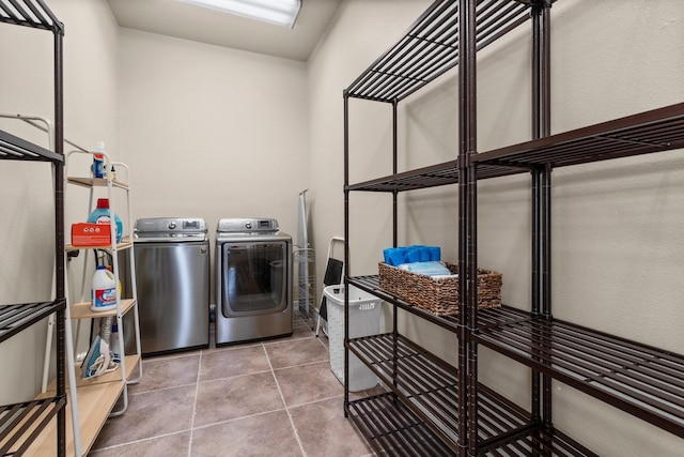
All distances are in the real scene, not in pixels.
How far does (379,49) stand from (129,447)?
2556 mm

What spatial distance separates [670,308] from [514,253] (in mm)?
440

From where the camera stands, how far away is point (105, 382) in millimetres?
1740

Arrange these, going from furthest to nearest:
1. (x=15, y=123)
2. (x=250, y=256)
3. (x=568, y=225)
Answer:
(x=250, y=256) > (x=15, y=123) > (x=568, y=225)

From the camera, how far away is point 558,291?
98 centimetres

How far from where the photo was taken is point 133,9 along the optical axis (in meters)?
2.72

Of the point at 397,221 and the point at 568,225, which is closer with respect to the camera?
the point at 568,225

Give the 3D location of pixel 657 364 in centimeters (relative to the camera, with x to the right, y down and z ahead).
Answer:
(69, 30, 69)

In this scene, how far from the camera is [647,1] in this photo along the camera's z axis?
0.77 metres

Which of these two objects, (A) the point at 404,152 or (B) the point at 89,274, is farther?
(B) the point at 89,274

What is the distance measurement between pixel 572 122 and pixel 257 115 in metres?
3.16

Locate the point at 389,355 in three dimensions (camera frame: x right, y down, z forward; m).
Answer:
(0.24, 0.65, 1.61)

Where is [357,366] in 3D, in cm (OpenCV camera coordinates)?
(10, 85, 193)

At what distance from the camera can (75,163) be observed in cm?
204

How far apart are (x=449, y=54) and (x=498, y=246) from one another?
0.82 m

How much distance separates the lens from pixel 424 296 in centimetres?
113

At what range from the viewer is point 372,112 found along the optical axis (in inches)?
84.4

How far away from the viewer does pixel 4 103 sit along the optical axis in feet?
4.51

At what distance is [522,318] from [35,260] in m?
2.13

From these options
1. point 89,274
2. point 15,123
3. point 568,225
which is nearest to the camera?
point 568,225

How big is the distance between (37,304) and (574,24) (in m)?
1.95

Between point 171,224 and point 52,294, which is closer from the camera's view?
point 52,294

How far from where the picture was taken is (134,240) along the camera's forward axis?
2432 millimetres
